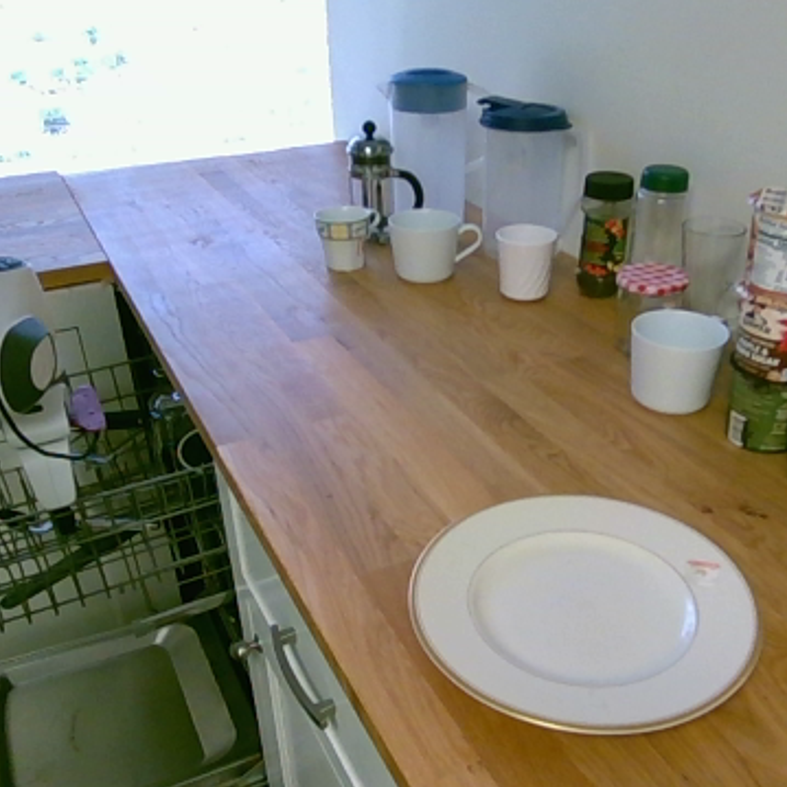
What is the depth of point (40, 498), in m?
0.91
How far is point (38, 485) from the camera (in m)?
0.90
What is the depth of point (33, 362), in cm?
81.8
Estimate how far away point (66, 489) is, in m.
0.92
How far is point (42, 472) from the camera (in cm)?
90.0
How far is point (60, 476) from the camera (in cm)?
91.0
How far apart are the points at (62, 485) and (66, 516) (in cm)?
13.4
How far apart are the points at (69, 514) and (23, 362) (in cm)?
28.5
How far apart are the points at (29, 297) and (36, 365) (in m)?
0.09
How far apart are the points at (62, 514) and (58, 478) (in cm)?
13.6
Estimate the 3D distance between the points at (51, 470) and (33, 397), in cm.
10.7
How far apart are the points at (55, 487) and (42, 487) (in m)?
0.01
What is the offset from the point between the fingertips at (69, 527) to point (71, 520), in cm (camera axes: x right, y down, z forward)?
0.9, -0.9, -1.5
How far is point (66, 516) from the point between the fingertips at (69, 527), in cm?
2.8
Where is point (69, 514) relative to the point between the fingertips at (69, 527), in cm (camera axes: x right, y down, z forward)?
1.1, -1.8, -2.3
